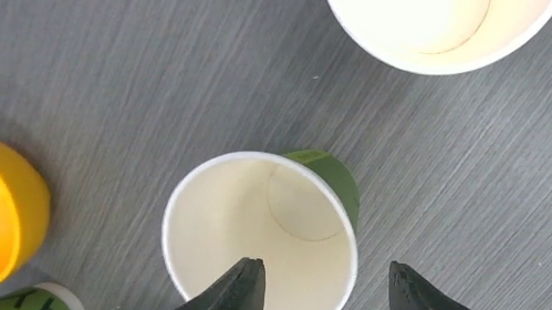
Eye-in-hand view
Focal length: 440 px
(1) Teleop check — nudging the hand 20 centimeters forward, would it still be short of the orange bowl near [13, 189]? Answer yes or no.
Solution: No.
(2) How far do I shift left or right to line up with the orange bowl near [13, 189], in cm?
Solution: 20.0 centimeters left.
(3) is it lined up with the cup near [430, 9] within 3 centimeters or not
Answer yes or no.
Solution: No.
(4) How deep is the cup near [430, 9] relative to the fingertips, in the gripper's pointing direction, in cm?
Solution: Approximately 16.4 centimeters.
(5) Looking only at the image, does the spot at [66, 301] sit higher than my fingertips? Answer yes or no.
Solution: No.
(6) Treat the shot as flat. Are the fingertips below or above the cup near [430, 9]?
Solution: Below.
